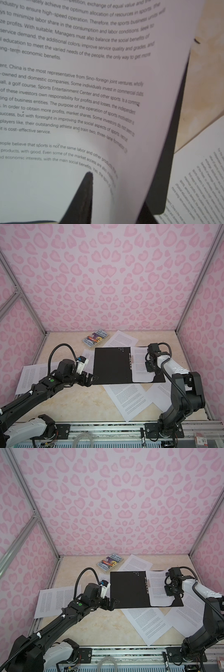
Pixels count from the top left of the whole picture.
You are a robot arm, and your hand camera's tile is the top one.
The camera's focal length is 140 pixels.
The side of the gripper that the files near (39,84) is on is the left.
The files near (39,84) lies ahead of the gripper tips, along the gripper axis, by 5.3 centimeters.
